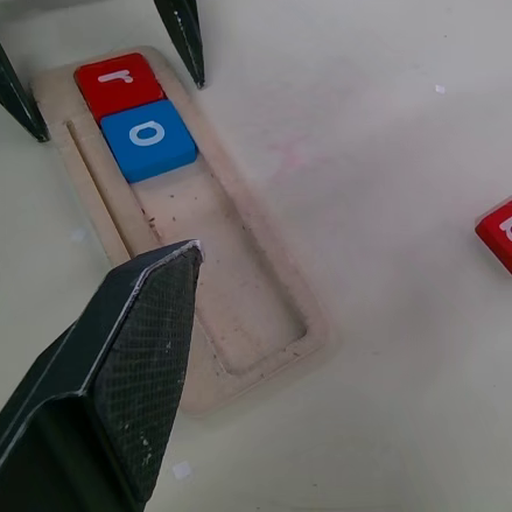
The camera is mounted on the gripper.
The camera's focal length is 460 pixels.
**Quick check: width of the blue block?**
1.2 inches.

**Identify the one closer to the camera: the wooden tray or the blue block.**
The wooden tray.

